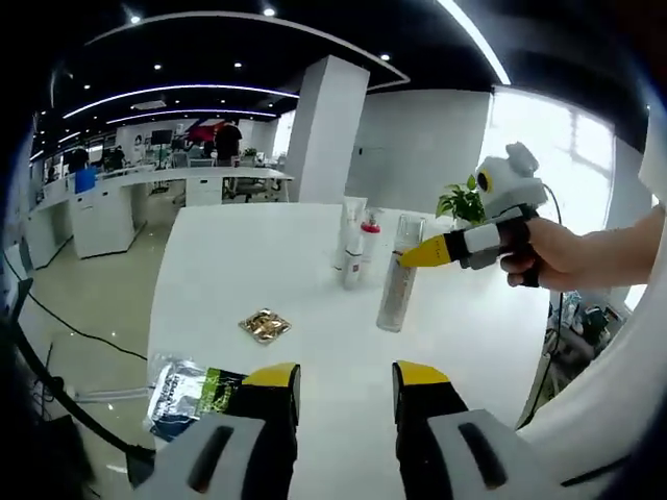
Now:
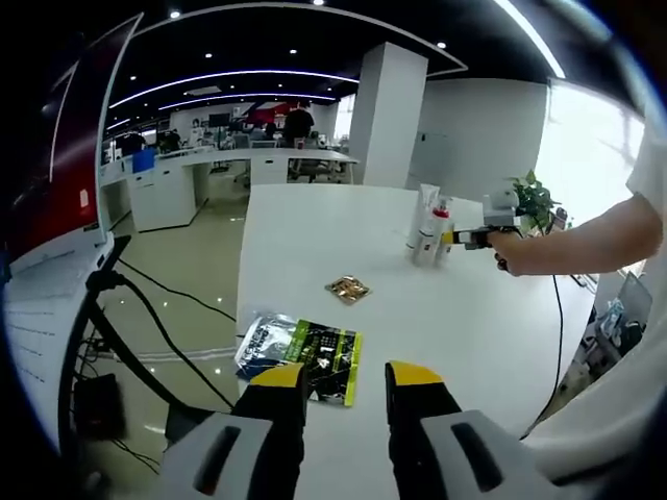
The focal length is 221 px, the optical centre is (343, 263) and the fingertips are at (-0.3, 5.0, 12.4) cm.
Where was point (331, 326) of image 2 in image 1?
[245, 373]
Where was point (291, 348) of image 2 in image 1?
[201, 402]
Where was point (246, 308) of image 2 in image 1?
[156, 354]
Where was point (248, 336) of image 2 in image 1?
[158, 388]
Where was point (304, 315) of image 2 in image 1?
[214, 361]
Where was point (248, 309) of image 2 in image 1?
[158, 355]
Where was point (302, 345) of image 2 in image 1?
[213, 398]
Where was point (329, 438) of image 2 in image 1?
out of view
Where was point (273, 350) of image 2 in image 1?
[184, 404]
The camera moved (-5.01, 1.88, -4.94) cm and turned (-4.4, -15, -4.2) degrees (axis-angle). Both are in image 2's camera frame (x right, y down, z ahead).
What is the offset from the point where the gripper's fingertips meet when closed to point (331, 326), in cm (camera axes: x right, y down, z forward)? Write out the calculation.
Same point in image 1: (245, 373)
Lens distortion: too large to triangulate
Estimated depth ≈ 32.0 cm
Right of the camera ≈ -1.7 cm
Down from the camera ≈ 9.3 cm
Offset = (right, down, depth) − fingertips = (-1.7, 9.3, 32.0) − (-0.3, 5.0, 12.4) = (-1.4, 4.3, 19.6) cm
Between the fingers? no
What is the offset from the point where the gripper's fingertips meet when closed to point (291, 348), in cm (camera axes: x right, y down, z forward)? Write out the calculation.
Same point in image 1: (201, 402)
Lens distortion: too large to triangulate
Estimated depth ≈ 27.3 cm
Right of the camera ≈ -6.9 cm
Down from the camera ≈ 11.2 cm
Offset = (right, down, depth) − fingertips = (-6.9, 11.2, 27.3) − (-0.3, 5.0, 12.4) = (-6.6, 6.2, 14.9) cm
Between the fingers? no
